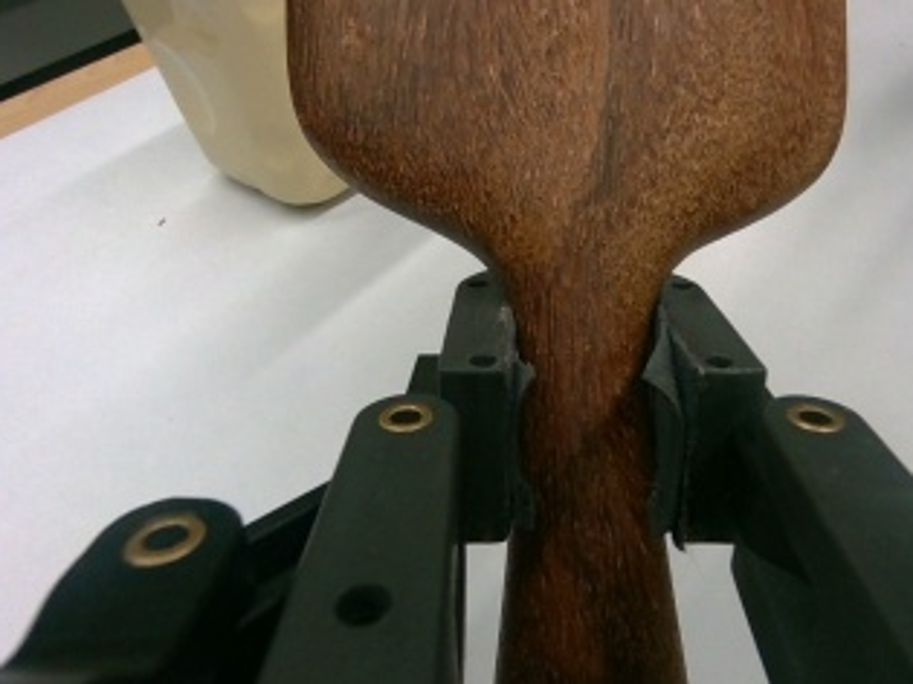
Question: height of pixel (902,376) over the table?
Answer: 0.0 cm

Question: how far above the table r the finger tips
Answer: 9.0 cm

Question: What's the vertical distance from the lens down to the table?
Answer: 17.1 cm

